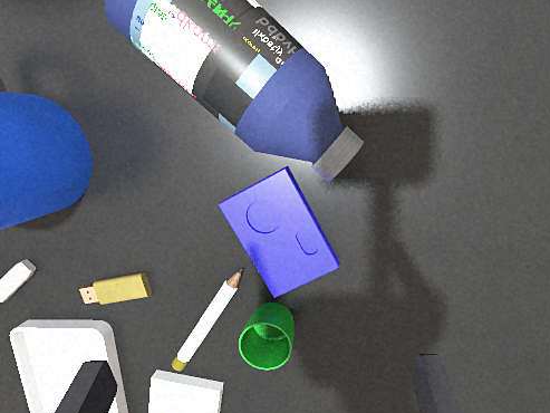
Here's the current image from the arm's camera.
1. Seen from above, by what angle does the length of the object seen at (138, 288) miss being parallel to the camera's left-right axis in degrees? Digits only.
13
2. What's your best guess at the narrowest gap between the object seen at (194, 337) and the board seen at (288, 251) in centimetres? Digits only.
1
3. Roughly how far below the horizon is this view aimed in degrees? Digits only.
75
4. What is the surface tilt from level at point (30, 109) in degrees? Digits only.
90
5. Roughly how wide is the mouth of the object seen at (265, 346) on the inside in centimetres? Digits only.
3
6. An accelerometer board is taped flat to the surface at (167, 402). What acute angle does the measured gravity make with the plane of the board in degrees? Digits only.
90
